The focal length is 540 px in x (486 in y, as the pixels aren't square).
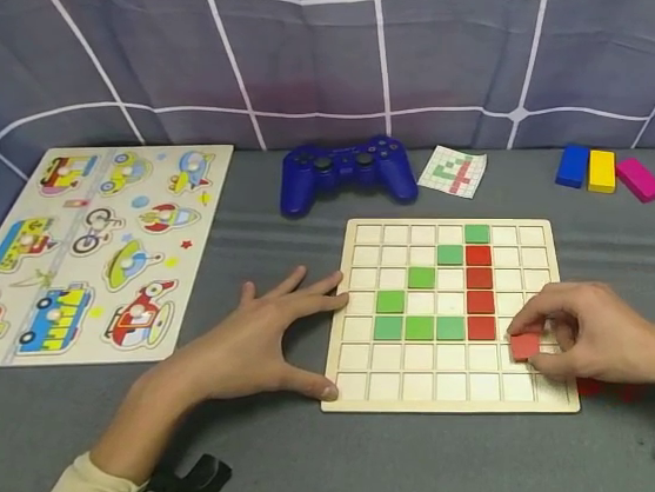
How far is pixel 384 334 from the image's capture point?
522 mm

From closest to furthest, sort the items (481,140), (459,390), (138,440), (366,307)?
(138,440) < (459,390) < (366,307) < (481,140)

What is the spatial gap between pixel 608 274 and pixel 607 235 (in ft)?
0.173

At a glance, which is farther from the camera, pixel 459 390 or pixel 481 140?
pixel 481 140

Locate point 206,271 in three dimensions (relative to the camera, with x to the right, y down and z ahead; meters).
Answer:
(-0.119, 0.027, 0.598)

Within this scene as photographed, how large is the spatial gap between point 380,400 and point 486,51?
1.272 feet

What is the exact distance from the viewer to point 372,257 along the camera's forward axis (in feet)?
1.887

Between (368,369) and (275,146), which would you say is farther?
(275,146)

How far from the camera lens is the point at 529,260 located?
539 millimetres

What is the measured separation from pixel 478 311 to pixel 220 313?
0.817 feet

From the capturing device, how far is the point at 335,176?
0.607m

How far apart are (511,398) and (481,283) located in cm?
12.4

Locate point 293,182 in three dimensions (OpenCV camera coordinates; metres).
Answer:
(-0.036, -0.078, 0.617)

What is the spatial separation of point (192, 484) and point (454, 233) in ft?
1.089

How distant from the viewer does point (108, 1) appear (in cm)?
54.6

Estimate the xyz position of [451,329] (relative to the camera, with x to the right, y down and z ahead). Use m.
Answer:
(0.117, 0.089, 0.514)

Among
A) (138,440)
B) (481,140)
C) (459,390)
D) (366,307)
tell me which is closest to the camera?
(138,440)

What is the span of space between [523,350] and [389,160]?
0.875 ft

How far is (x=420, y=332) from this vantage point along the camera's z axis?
1.697 feet

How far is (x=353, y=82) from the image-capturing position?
1.886 feet

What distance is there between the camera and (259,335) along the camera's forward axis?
462 mm

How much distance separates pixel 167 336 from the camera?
561mm

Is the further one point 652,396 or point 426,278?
point 426,278
